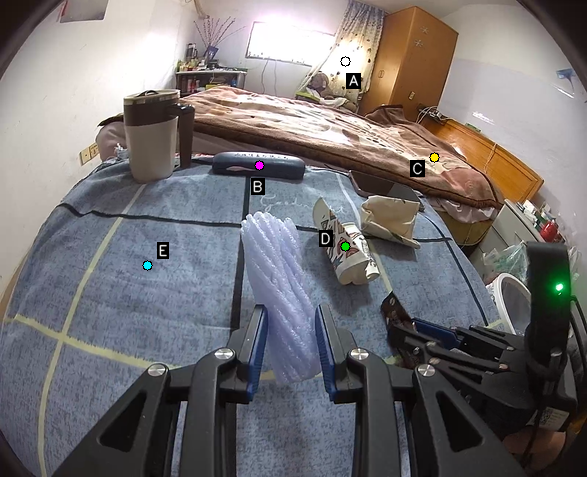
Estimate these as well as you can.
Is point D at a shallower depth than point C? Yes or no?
yes

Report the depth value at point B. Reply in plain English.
32.5 cm or so.

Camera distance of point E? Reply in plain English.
18.1 cm or so.

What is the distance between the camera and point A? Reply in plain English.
Around 186.6 cm.

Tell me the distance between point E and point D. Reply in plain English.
I'd say 18.2 cm.

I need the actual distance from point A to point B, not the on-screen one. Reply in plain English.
Close to 268.1 cm.

